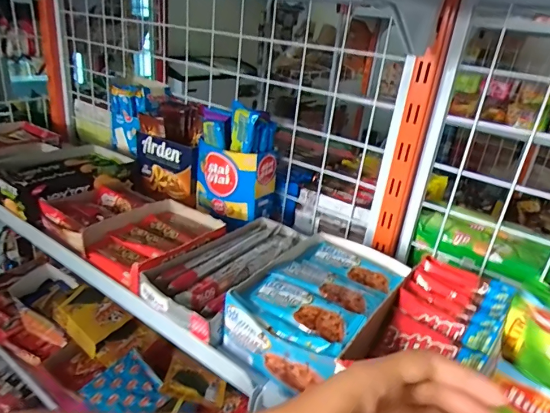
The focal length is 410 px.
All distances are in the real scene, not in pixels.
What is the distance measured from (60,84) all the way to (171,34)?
400 mm

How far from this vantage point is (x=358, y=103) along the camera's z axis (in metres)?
2.21

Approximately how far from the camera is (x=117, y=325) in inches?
31.94

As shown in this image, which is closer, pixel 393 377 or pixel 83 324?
pixel 393 377

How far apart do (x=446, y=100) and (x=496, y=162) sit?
1667mm

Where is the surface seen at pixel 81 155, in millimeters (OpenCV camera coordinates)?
(-366, -96, 773)

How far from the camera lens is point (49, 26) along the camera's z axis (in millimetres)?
911

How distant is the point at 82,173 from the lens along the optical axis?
27.00 inches

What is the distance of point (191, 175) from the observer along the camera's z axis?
27.29 inches

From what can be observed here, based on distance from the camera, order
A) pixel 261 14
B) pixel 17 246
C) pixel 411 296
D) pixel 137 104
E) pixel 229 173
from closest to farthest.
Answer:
pixel 411 296 < pixel 229 173 < pixel 137 104 < pixel 17 246 < pixel 261 14

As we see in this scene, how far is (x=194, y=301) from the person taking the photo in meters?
0.46

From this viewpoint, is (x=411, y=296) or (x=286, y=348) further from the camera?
(x=411, y=296)

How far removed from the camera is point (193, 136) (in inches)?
29.35

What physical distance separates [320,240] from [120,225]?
29.1 centimetres

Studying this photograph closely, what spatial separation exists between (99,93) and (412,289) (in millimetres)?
939

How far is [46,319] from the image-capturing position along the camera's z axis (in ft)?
2.79

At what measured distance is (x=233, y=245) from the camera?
1.896 ft

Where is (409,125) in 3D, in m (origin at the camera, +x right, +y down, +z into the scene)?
(0.170, -0.102, 0.516)

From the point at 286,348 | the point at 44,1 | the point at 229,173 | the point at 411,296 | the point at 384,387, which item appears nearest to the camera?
the point at 384,387

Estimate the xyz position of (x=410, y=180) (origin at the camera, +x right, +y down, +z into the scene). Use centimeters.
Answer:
(18.2, -3.4, 54.6)

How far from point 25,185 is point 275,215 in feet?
1.28

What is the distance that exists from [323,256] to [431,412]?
0.963 feet
